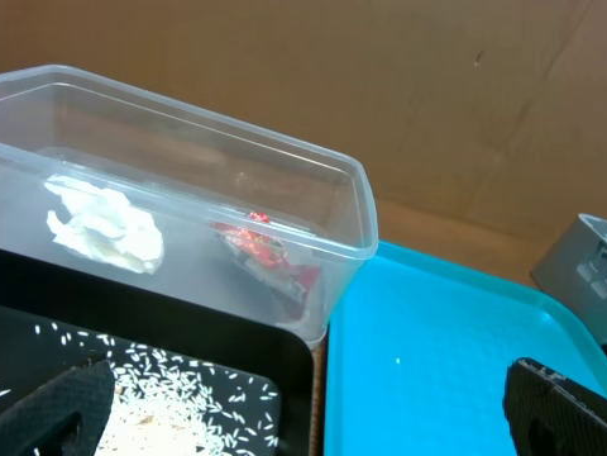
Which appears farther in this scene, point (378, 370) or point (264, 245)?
point (378, 370)

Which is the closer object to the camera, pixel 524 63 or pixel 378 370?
pixel 378 370

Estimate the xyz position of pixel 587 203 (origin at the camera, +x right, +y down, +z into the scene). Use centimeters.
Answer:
(45.3, -3.9, 64.1)

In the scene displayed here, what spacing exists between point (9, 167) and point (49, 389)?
0.23 m

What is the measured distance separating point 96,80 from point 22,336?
0.808 feet

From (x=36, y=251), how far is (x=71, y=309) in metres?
0.05

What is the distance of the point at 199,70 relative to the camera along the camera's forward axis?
0.55 m

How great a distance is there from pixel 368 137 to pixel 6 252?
45.9 cm

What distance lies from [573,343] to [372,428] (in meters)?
0.30

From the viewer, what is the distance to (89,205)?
0.26m

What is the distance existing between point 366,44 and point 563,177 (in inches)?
14.44

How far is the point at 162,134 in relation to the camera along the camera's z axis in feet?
1.37

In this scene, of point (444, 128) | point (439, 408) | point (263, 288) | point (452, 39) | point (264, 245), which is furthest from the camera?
point (444, 128)

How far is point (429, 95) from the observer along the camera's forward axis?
55.9 centimetres

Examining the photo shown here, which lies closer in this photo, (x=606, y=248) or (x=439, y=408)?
(x=439, y=408)

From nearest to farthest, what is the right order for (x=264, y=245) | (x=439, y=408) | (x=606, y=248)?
(x=264, y=245), (x=439, y=408), (x=606, y=248)

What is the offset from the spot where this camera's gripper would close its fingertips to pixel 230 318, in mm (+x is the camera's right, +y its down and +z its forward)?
(-49, 26, 177)

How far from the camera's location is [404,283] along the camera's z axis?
0.45 meters

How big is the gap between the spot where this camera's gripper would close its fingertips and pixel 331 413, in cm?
20.1

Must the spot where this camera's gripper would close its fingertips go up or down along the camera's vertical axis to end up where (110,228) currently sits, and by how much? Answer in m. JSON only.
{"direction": "up", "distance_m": 0.034}

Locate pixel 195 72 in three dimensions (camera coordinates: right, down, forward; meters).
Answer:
(-0.145, -0.208, 0.554)

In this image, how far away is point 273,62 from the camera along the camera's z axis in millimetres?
544

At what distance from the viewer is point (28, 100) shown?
0.36 m

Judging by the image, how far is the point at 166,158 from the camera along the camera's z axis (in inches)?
16.95

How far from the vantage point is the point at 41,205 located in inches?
10.54

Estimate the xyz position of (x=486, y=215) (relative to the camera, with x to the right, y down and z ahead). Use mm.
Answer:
(295, -19, 655)

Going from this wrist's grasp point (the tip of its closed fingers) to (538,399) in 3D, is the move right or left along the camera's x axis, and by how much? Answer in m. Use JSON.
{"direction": "right", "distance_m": 0.047}
